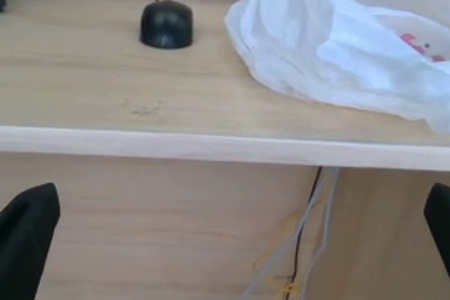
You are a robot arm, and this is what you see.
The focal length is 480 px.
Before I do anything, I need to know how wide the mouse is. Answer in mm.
approx. 47 mm
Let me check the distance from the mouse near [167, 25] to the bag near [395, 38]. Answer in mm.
approx. 217 mm
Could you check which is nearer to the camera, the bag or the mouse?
the bag
